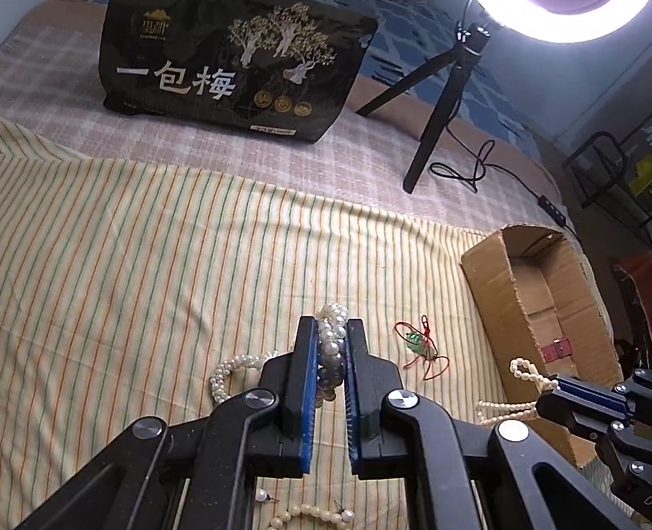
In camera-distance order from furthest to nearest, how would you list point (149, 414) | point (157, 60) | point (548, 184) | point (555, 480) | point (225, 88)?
point (548, 184) → point (225, 88) → point (157, 60) → point (149, 414) → point (555, 480)

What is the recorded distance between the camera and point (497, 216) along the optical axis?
0.467m

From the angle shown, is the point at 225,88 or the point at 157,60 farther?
the point at 225,88

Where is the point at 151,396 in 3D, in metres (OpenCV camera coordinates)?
(-0.109, 0.085, 0.199)

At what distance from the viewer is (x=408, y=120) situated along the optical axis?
491 millimetres

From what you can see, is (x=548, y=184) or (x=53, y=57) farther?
(x=548, y=184)

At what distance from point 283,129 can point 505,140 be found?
1.824ft

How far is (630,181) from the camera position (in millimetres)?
1592

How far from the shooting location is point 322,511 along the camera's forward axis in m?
0.203

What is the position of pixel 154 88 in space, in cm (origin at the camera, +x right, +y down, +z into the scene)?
(-15.6, -15.7, 27.1)

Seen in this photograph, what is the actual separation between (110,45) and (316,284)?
0.274 meters

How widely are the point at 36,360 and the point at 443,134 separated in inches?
22.43

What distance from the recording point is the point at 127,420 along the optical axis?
0.606ft

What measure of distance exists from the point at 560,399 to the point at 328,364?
130 mm

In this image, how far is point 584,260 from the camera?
20.80 inches

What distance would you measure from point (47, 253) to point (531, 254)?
0.527 meters

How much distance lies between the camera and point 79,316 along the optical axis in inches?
7.77

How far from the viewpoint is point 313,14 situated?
24.8 centimetres

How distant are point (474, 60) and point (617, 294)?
5.514ft

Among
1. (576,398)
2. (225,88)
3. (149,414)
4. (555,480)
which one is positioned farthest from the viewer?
(225,88)

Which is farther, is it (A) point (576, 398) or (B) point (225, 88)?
(B) point (225, 88)

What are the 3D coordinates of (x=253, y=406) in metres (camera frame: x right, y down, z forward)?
(-0.017, 0.033, 0.079)

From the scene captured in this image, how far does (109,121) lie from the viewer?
27.4 centimetres
